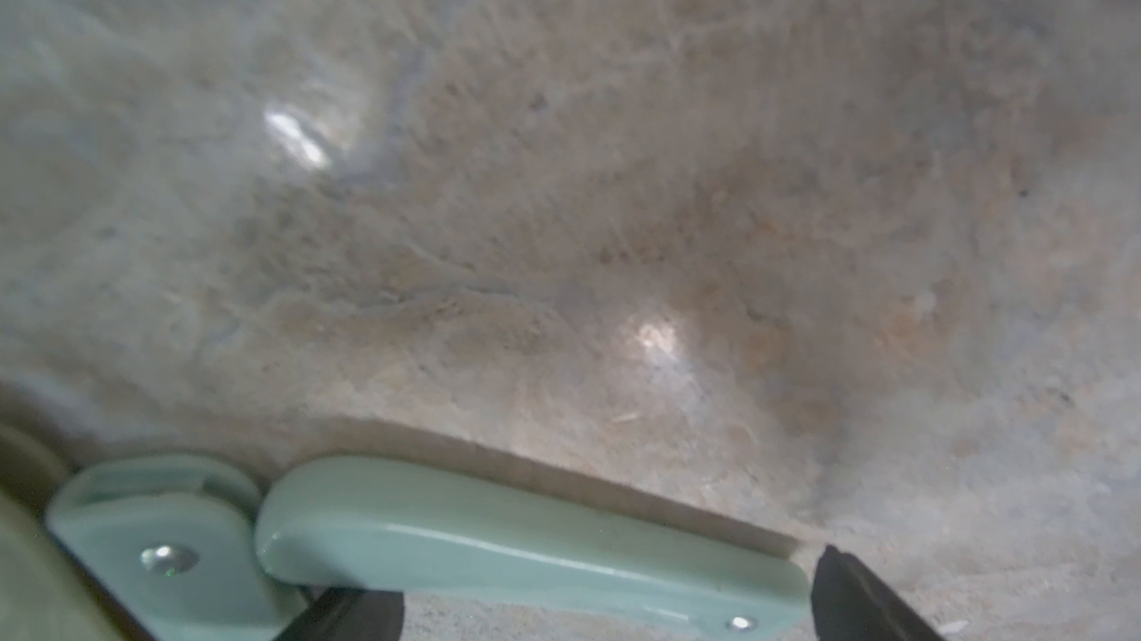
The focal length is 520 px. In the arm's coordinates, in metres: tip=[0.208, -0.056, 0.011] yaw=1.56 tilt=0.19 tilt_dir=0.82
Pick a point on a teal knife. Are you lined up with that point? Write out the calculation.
Teal knife: pixel (531, 544)
Spot straight below the gripper: (613, 569)
Gap right in the picture ≈ -0.013 m
Gap up in the picture ≈ 0.022 m
Picture right, in the arm's axes = (cos(yaw), sin(yaw)) = (cos(1.56), sin(1.56)) = (0.011, 1.000)
Picture up, in the arm's axes = (-sin(yaw), cos(yaw)) = (-1.000, 0.011)
Move = gap right × picture right + gap up × picture up = -0.013 × (0.011, 1.000) + 0.022 × (-1.000, 0.011) = (-0.022, -0.013) m
Target = tip + move = (0.208, -0.056) + (-0.022, -0.013) = (0.186, -0.069) m
Length of the move = √((-0.022)² + (-0.013)²) = 0.026 m
Lined up (within 0.02 m)? 0.026 ≥ 0.02, so no
